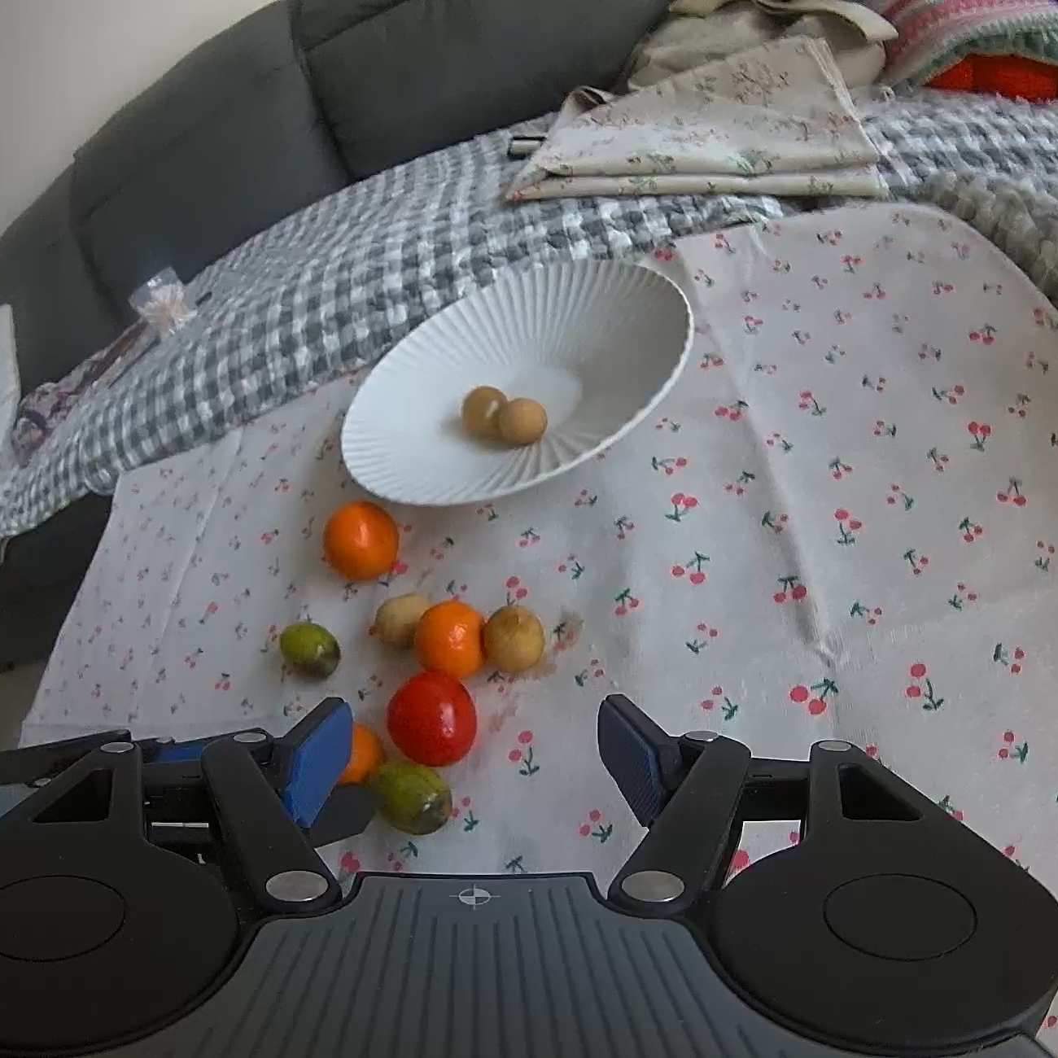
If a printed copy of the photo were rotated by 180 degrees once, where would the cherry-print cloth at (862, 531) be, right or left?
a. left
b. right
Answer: a.
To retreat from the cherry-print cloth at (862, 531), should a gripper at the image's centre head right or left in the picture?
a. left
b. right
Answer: a.
